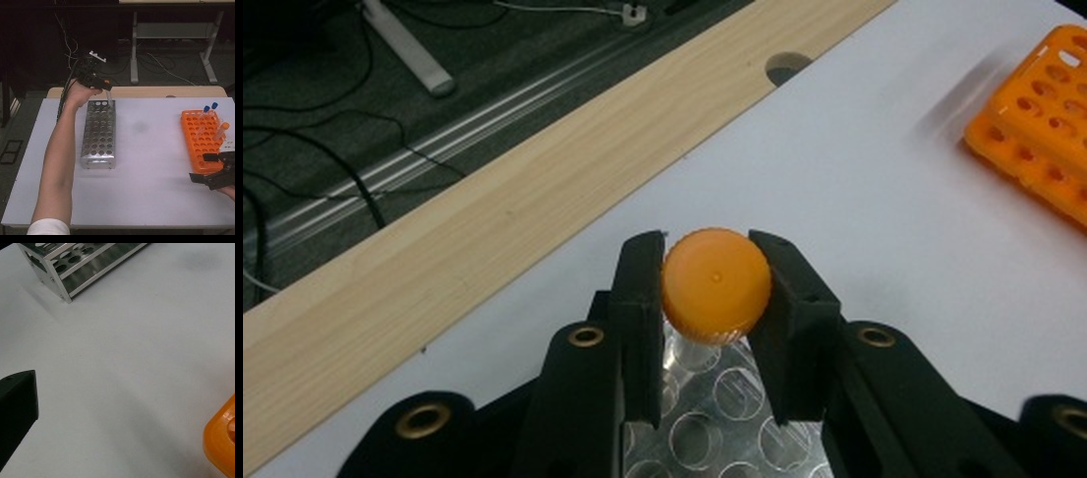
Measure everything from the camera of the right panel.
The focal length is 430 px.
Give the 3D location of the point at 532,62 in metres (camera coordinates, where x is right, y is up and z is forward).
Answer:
(-0.380, 0.506, 1.233)

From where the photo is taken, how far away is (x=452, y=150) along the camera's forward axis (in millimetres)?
1090

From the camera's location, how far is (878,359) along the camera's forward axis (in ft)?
0.212

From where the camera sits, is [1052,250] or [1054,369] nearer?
[1054,369]

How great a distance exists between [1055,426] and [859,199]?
0.846ft

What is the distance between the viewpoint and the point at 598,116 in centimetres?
34.0

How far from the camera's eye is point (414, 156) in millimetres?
1077

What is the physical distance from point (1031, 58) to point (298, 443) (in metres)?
0.501

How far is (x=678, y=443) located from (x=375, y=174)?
1.165m

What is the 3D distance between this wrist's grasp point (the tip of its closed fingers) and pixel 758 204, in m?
0.187

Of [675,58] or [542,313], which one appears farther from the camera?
[675,58]

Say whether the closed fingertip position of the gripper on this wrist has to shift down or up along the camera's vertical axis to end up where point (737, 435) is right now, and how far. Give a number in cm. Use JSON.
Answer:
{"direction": "down", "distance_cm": 6.5}

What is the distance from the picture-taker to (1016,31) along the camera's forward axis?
1.257ft

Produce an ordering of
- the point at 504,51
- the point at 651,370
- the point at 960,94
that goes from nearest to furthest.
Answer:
the point at 651,370, the point at 960,94, the point at 504,51

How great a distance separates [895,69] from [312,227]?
1.187 meters

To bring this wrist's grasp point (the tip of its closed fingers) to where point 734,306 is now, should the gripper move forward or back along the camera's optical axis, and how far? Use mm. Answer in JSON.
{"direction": "back", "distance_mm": 32}

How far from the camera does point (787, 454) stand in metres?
0.158

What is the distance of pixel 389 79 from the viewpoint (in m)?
1.172

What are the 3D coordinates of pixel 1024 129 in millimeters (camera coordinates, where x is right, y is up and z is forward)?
(231, 70, 276)

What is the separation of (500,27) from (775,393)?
1.468 metres

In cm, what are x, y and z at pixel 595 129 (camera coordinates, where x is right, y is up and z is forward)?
(-5.3, 8.4, 33.4)

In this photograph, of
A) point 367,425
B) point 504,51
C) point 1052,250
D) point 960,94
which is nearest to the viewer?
point 367,425

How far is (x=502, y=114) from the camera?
1.148m

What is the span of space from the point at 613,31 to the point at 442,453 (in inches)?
56.27

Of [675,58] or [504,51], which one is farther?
[504,51]

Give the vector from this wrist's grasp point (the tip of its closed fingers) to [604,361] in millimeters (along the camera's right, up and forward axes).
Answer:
(-19, -11, -48)

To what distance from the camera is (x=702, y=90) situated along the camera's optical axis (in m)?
0.358
